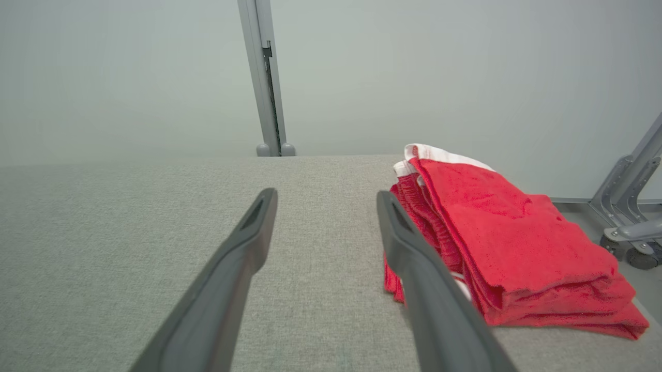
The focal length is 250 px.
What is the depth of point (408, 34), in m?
0.549
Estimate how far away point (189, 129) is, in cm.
69.2
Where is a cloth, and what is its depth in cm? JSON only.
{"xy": [545, 280], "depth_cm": 17.3}
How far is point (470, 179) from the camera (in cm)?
24.5
